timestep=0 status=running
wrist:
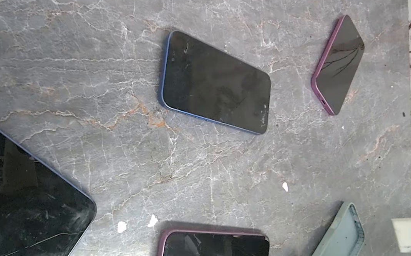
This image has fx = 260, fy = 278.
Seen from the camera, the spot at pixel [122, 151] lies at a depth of 8.4 inches.
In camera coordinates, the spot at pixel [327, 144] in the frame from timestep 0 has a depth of 16.2 inches.
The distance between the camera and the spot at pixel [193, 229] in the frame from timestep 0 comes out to 10.0 inches.
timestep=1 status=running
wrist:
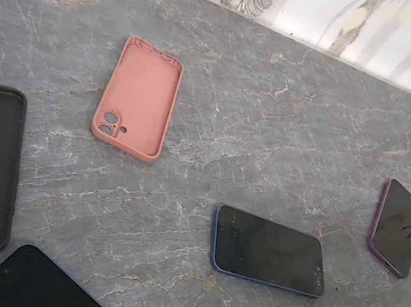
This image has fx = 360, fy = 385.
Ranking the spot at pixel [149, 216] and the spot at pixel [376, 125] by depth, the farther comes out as the spot at pixel [376, 125].
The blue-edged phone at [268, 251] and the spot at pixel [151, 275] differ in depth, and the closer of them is the spot at pixel [151, 275].
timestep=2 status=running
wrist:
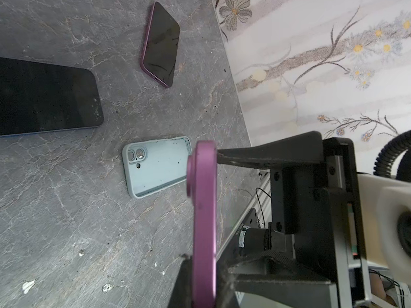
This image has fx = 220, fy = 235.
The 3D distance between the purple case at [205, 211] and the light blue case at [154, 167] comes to 11.5 inches.
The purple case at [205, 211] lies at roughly 2.9 inches from the camera.
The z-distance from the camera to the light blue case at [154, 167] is 14.0 inches.
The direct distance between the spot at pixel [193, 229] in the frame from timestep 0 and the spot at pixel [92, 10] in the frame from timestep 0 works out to 8.2 inches.
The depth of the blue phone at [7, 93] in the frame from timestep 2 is 8.1 inches.
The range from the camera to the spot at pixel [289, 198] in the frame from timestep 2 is 7.3 inches.
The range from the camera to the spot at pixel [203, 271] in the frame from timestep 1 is 13.7 inches.
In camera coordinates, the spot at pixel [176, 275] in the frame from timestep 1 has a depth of 13.1 inches.
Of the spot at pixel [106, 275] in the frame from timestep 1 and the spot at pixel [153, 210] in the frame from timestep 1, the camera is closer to the spot at pixel [106, 275] in the frame from timestep 1.
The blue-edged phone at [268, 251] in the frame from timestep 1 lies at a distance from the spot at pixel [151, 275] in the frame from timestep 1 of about 5.3 inches.
